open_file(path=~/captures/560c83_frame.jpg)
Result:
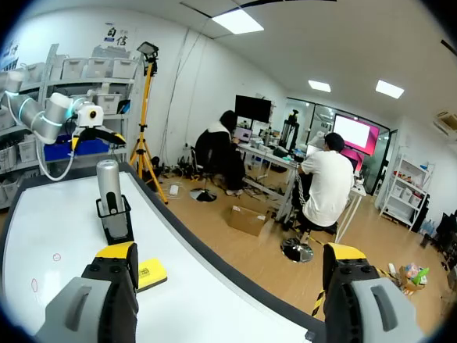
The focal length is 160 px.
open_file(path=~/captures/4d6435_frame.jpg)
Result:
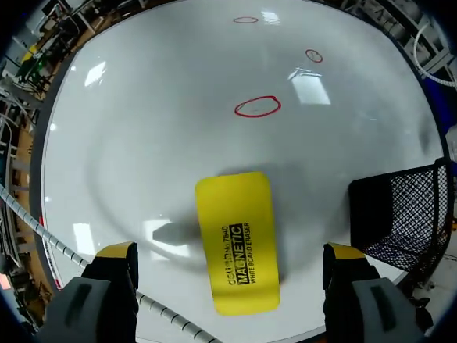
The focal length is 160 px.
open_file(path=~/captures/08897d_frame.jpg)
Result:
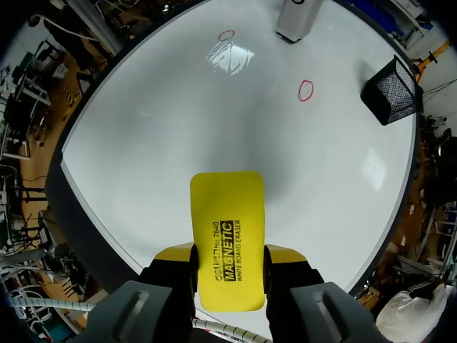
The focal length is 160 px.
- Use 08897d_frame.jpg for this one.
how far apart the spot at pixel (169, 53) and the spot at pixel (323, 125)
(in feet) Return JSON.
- {"estimate_ft": 0.9}
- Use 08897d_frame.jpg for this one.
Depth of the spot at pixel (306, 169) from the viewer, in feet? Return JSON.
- {"estimate_ft": 0.6}
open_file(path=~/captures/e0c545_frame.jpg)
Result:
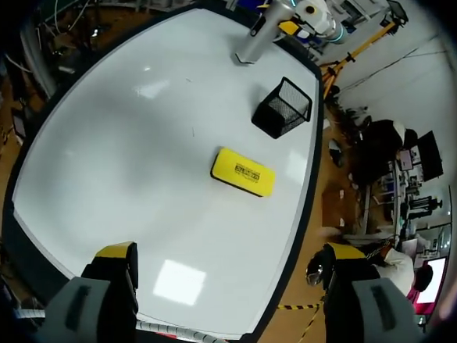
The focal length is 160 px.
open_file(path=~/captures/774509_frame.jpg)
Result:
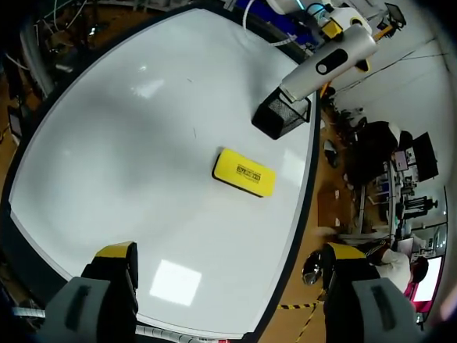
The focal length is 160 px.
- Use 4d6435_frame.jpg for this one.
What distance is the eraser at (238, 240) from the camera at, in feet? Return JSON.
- {"estimate_ft": 0.3}
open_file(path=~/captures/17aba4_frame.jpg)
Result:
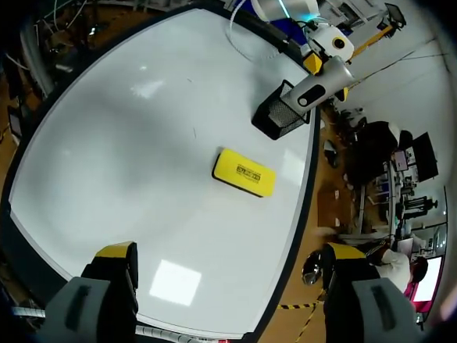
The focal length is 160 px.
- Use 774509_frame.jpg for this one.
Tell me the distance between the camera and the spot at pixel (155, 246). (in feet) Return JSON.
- {"estimate_ft": 0.7}
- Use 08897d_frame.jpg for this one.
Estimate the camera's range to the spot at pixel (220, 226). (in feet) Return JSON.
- {"estimate_ft": 0.3}
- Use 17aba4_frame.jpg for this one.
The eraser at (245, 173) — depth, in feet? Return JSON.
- {"estimate_ft": 0.9}
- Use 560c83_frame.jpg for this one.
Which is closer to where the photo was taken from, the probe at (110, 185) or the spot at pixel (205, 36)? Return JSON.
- {"estimate": "probe at (110, 185)"}
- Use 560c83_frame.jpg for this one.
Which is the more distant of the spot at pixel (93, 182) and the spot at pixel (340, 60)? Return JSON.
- {"estimate": "spot at pixel (340, 60)"}
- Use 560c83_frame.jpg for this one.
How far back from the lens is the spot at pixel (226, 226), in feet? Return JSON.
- {"estimate_ft": 5.6}
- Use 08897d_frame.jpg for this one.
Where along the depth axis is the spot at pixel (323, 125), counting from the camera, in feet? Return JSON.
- {"estimate_ft": 0.6}
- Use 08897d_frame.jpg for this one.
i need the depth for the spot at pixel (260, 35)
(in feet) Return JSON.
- {"estimate_ft": 0.7}
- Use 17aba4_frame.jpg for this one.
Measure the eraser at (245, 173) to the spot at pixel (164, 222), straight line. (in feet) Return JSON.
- {"estimate_ft": 0.5}
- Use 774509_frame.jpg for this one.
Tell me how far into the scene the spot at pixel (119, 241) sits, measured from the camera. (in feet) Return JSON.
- {"estimate_ft": 0.6}
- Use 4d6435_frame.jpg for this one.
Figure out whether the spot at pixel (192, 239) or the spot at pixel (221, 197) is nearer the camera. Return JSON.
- {"estimate": "spot at pixel (221, 197)"}
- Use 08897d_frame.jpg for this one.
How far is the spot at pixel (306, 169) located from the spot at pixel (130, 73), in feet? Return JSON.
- {"estimate_ft": 1.0}
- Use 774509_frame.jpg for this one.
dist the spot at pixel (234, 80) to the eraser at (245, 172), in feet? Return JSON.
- {"estimate_ft": 0.8}
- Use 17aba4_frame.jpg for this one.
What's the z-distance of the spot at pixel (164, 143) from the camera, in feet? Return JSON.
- {"estimate_ft": 0.8}
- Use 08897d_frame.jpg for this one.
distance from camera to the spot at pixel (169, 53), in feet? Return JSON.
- {"estimate_ft": 0.7}
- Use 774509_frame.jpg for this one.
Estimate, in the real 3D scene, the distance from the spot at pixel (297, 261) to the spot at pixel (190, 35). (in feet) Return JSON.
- {"estimate_ft": 5.5}
